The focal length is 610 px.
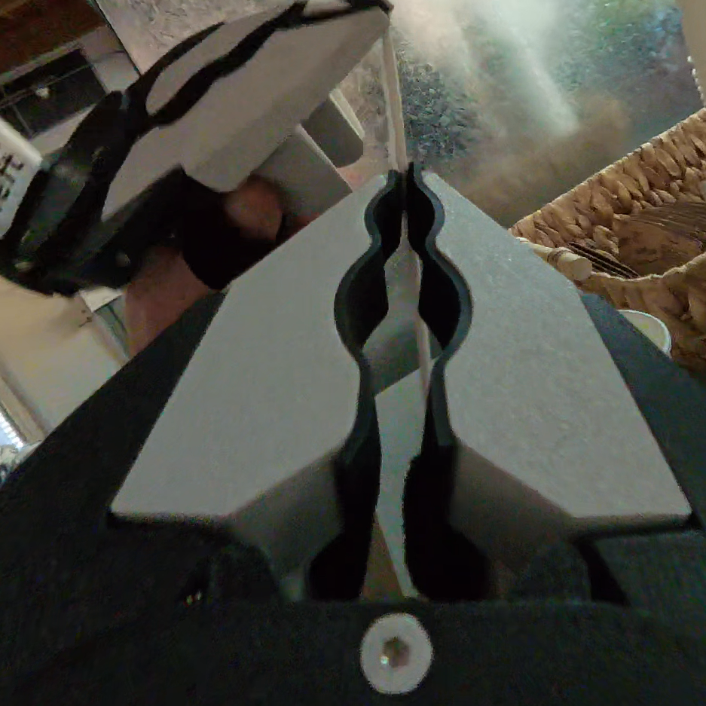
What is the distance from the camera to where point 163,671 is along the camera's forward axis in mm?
56

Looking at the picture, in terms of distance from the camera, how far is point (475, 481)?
0.073m

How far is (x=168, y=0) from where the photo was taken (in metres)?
0.595

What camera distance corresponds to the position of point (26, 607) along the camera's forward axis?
0.064m

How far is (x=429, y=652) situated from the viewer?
56 mm

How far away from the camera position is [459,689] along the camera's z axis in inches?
2.10

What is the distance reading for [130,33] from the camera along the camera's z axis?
1.974 feet

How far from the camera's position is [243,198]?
17.7cm
